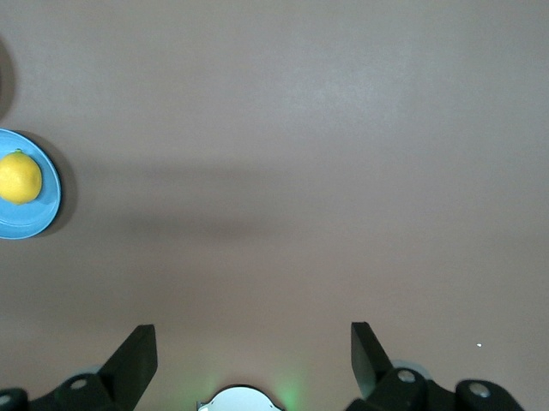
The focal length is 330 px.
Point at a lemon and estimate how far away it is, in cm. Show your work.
Position in the image: (19, 178)
Edge pixels: (21, 151), (21, 204)
Span in pixels = 204 - 151 = 53 px
Physical span ≈ 8.8 cm
Depth = focal length · physical span / span in pixels = 330 · 8.8 / 53 = 54.8 cm
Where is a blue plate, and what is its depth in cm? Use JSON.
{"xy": [29, 223], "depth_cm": 60.5}
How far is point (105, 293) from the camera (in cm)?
65.3
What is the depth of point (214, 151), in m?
0.577
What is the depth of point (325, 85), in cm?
54.7
